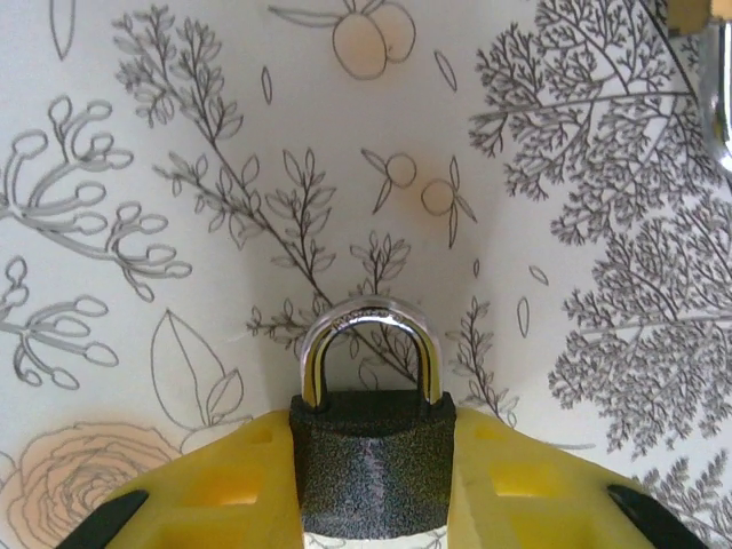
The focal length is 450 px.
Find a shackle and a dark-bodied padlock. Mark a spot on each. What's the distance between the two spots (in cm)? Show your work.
Shackle: pixel (361, 309), depth ≈ 8.6 cm
Dark-bodied padlock: pixel (372, 448), depth ≈ 8.3 cm
Offset in the image plane ≈ 2.6 cm
Depth offset = 8.6 - 8.3 = 0.3 cm
Distance = sqrt(offset in the image plane^2 + depth offset^2) = sqrt(2.6^2 + 0.3^2) = 2.6 cm
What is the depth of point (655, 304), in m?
0.102
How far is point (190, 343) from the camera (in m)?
0.087
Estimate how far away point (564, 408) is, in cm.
10.5
